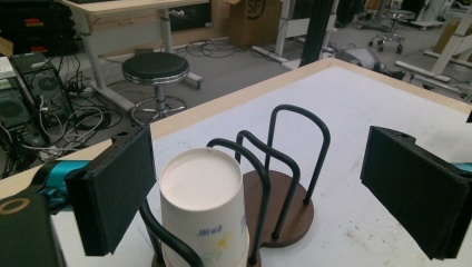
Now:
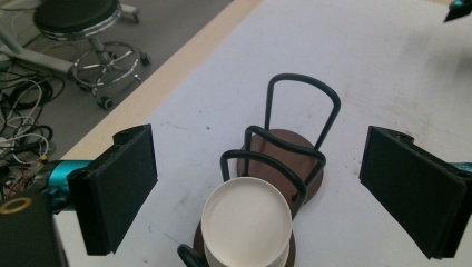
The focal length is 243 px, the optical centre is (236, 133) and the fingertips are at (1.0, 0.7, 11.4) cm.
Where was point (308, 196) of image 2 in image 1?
[286, 236]
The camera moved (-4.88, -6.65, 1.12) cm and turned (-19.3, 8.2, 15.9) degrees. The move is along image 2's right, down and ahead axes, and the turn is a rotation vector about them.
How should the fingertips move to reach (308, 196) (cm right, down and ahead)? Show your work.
Match in image 1: (286, 236)
Lens distortion: small
Without the rotation = (286, 236) rotated by (19.3, -8.2, -15.9) degrees = (261, 137)
Parallax in y = 137 - 196 = -59 px
Pixels from centre = 137 - 133 = 4 px
Depth = (focal length * move down - pixels from centre * move ahead) / parallax = (243 * (-6.65) - 4 * 1.12) / (-59) = (-1615.95 - 4.48) / (-59) = -1620.43 / (-59) = 27.5 cm
Right of the camera: about 8.3 cm
Down from the camera: about 7.2 cm
Offset = (right, down, depth) - fingertips = (8.3, 7.2, 27.5) - (1.0, 0.7, 11.4) = (7.3, 6.5, 16.1) cm
Between the fingers? no
